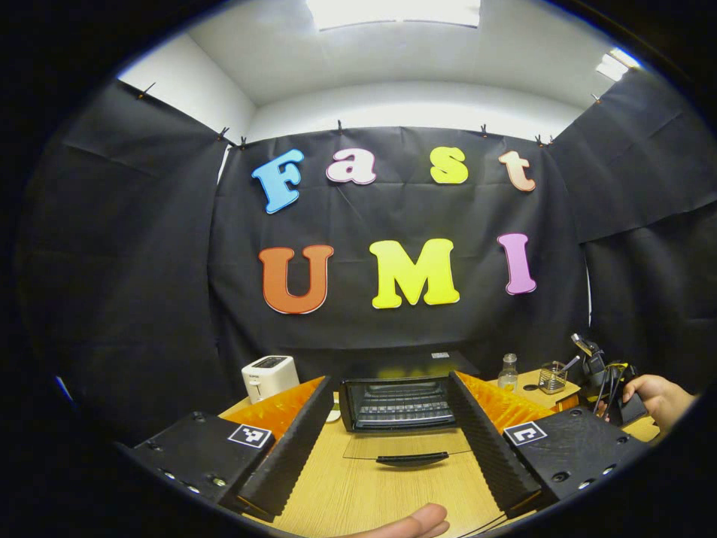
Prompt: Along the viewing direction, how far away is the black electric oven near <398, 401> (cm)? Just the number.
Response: 59.4

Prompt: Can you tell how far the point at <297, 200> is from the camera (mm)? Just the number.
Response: 999

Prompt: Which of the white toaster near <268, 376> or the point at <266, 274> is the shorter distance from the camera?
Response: white toaster near <268, 376>

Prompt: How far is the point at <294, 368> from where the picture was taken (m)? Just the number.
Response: 0.758

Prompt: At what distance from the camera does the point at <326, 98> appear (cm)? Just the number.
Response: 126.5

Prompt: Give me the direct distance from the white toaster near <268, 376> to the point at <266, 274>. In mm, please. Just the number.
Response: 475

